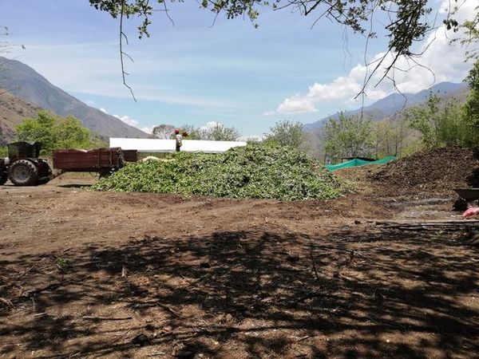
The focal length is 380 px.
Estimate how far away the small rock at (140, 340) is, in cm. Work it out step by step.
Opposite edges: (131, 340), (149, 340)
Real size: about 14.5 cm
Size in the image = 149 - 131 = 18 px
Depth = focal length * real size / size in the image = 380 * 14.5 / 18 = 306.1 cm
